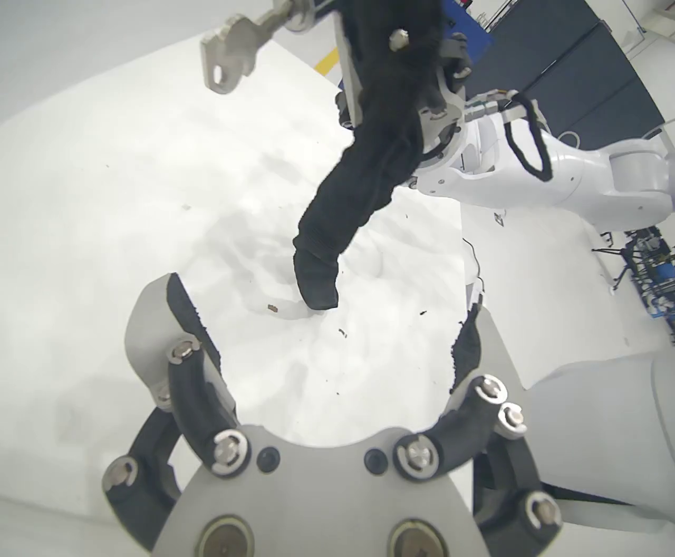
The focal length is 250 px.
Can you tell how far the surface at (337, 329) is from the camera?
Answer: about 277 mm
Determine whether the surface at (543, 66) is positioned at a distance of less than 5500 mm from the camera. True or false?
Answer: true
quick check: the surface at (369, 77) or the surface at (205, 424) closer to cam?
Answer: the surface at (205, 424)
the depth at the surface at (89, 86)?
Answer: about 249 mm
What's the distance to the surface at (506, 305) from the camera position?
Answer: about 1809 mm
